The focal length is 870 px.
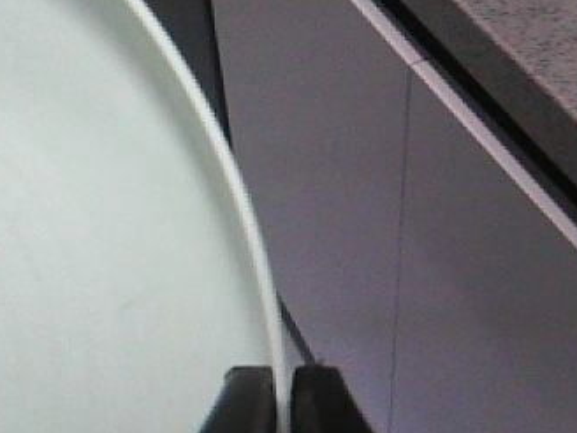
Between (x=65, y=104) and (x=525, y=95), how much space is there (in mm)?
348

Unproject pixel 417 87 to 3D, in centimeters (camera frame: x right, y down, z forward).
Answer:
(8.5, -8.5, 57.3)

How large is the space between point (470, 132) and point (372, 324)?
38.2cm

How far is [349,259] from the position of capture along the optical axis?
86.0cm

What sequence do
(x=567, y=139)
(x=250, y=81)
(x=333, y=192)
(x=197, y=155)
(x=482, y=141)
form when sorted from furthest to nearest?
1. (x=250, y=81)
2. (x=333, y=192)
3. (x=482, y=141)
4. (x=567, y=139)
5. (x=197, y=155)

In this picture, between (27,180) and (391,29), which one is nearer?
(27,180)

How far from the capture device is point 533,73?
1.491 ft

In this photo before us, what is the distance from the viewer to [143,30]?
14.9 centimetres

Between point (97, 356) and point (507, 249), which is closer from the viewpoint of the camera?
point (97, 356)

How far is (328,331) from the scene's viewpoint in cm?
106.0

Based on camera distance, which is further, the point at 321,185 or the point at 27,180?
the point at 321,185

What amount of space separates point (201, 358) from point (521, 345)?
450 millimetres

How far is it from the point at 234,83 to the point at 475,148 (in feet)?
1.846

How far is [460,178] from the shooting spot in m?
0.560

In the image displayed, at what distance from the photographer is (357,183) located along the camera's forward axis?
2.487 ft

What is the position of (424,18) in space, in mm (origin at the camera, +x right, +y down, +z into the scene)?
(85, -124, 543)

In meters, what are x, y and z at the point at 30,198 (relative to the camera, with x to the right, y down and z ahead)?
(-0.048, -0.003, 0.164)

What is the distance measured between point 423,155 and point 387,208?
11.2cm

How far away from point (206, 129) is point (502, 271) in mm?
438

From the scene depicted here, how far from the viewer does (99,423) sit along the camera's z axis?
0.160 metres

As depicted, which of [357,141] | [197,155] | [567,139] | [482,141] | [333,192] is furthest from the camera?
[333,192]

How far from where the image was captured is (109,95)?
0.160 meters

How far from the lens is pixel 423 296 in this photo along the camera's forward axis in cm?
70.7
